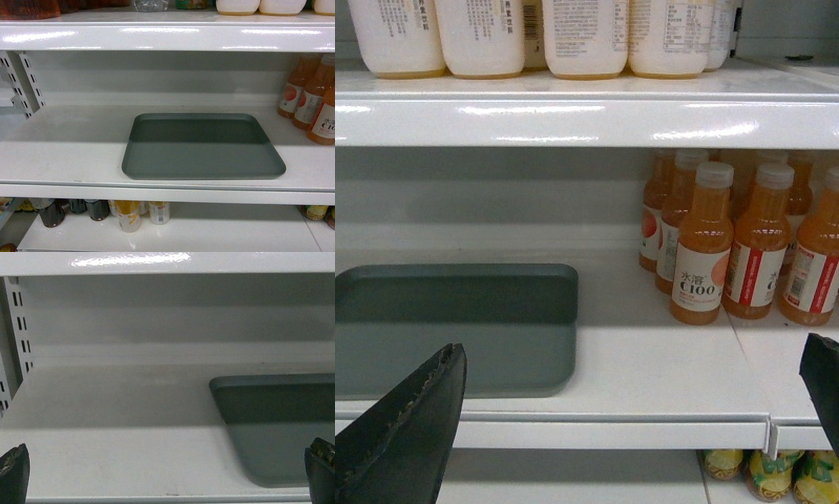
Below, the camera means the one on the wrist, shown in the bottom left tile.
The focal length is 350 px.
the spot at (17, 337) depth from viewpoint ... 65 centimetres
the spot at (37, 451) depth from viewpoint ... 46 centimetres
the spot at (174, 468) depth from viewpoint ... 45 centimetres
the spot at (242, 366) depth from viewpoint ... 69 centimetres
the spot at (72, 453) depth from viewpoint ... 47 centimetres
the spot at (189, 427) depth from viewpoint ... 52 centimetres
